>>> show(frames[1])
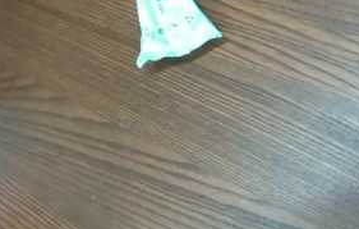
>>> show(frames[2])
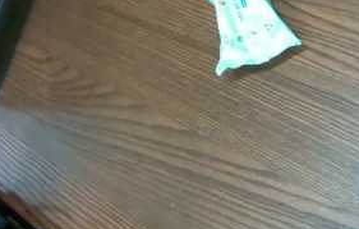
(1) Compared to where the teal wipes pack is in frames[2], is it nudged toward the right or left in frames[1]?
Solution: left
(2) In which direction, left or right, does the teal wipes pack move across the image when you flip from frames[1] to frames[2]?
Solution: right
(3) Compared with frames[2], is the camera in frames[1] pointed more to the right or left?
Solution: right
